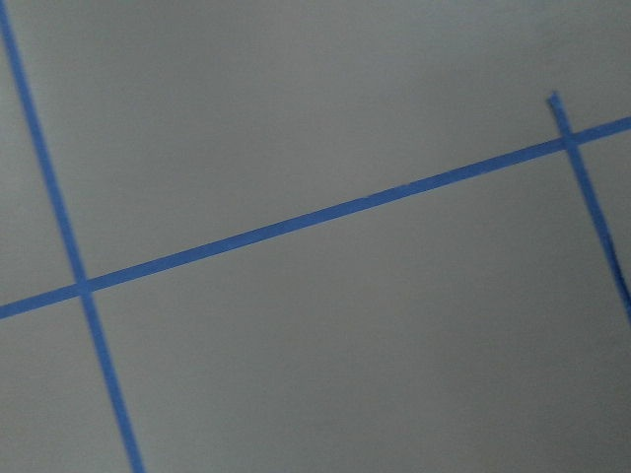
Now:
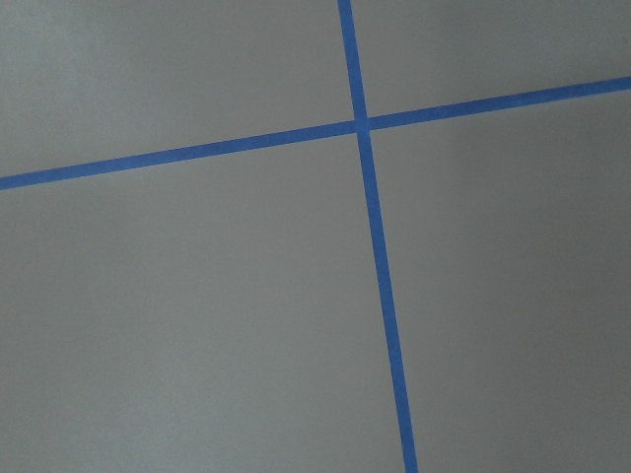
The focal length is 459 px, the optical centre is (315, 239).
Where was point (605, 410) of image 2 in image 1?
out of view
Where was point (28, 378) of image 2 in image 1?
out of view
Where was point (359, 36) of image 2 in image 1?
[73, 201]
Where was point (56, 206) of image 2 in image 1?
out of view
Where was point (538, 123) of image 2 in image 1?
[257, 261]
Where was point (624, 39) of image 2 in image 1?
[326, 169]
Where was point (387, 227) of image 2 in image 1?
[125, 384]
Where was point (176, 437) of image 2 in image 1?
out of view
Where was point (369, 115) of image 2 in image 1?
[92, 276]
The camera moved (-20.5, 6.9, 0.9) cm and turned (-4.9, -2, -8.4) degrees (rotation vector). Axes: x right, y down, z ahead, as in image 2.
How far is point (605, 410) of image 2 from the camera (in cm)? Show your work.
Match in image 1: out of view, so can't triangulate
Estimated depth ≈ 35.7 cm
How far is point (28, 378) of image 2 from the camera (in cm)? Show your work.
Match in image 1: out of view, so can't triangulate
Estimated depth ≈ 37.7 cm
